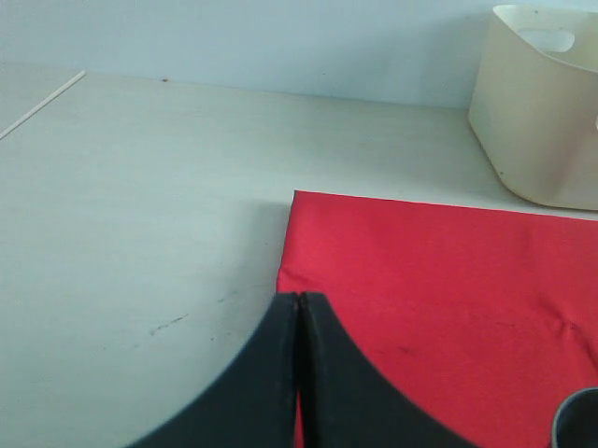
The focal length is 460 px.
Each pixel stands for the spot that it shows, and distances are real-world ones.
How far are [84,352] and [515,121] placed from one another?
43.3 centimetres

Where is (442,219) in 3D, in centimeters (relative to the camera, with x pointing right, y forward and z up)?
(12.5, 39.7, -1.4)

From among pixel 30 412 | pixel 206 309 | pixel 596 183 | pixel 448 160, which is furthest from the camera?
pixel 448 160

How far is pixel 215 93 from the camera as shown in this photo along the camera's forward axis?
0.651 m

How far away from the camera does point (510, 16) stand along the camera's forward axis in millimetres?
577

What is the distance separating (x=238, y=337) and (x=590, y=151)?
35.3 cm

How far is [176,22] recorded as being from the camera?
627 mm

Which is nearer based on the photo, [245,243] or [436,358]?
[436,358]

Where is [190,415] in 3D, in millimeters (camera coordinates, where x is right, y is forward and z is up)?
(-15, 65, -30)

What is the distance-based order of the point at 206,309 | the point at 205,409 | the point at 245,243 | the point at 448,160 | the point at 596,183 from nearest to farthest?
the point at 205,409 → the point at 206,309 → the point at 245,243 → the point at 596,183 → the point at 448,160

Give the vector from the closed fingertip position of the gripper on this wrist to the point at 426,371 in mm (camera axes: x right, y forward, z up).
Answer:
(79, 170, -74)

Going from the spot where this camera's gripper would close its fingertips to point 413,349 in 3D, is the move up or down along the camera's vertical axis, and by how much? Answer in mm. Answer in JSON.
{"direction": "down", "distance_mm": 63}

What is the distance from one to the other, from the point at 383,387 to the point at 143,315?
0.281 metres

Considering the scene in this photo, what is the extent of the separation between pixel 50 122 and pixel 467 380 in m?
0.518

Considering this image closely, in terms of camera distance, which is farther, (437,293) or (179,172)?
(179,172)

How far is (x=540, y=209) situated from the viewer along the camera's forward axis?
1.532ft

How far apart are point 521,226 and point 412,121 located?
260 millimetres

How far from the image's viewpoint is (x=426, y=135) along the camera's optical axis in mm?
588

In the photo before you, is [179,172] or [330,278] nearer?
[330,278]

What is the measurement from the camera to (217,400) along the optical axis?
6.9cm

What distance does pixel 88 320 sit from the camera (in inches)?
12.52

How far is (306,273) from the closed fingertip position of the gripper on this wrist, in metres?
0.229

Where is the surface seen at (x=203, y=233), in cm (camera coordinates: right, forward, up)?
(-8.2, 39.9, -2.7)

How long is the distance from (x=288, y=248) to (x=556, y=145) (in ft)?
0.890

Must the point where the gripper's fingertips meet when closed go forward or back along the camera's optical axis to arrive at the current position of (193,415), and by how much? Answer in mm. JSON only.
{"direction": "back", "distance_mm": 54}

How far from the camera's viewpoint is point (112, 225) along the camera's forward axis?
40.2 centimetres

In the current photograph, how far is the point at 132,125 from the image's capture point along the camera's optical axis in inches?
21.91
